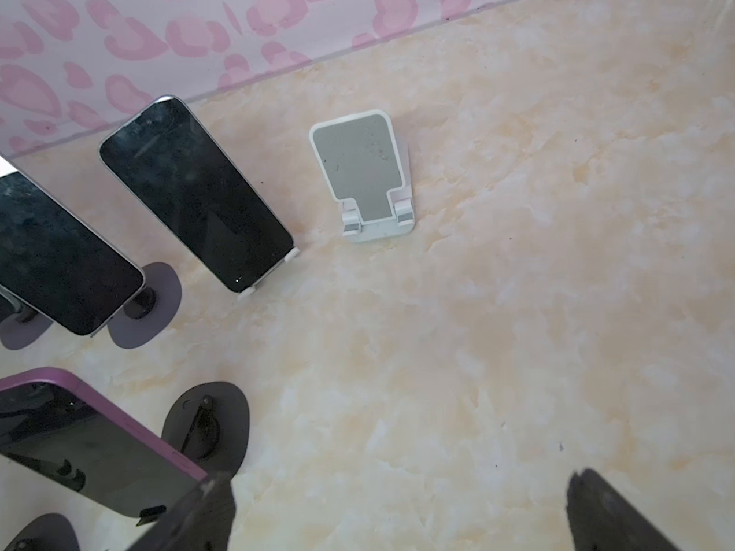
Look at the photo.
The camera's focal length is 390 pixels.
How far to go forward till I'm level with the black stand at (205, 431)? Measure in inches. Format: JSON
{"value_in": 6.6}
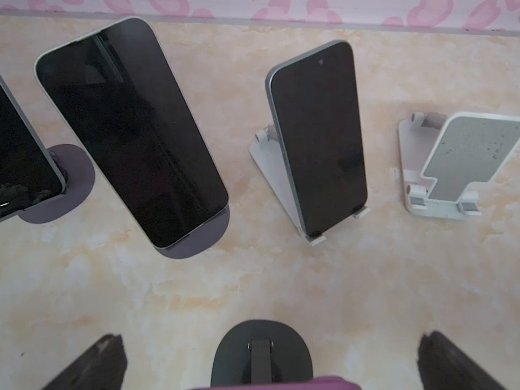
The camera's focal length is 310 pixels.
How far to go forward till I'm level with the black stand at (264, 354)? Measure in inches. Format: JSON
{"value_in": 3.7}
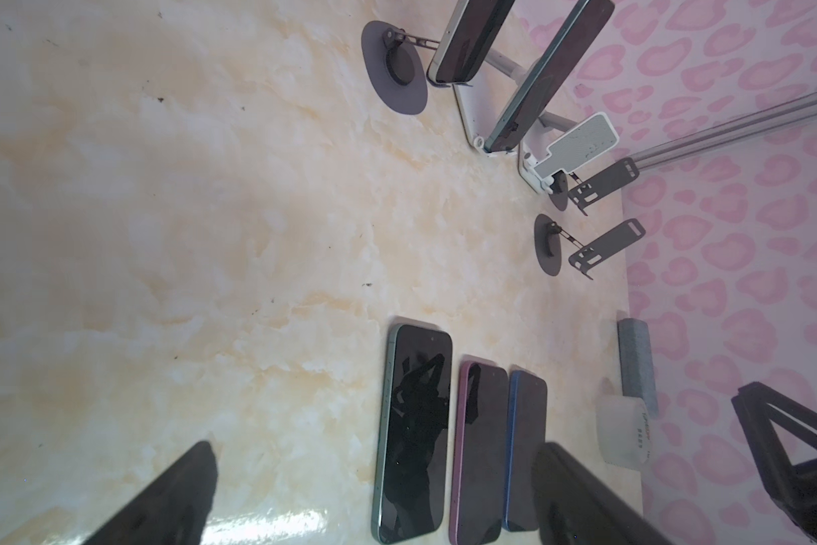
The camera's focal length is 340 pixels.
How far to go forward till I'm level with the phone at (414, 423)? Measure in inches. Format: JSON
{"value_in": 4.8}
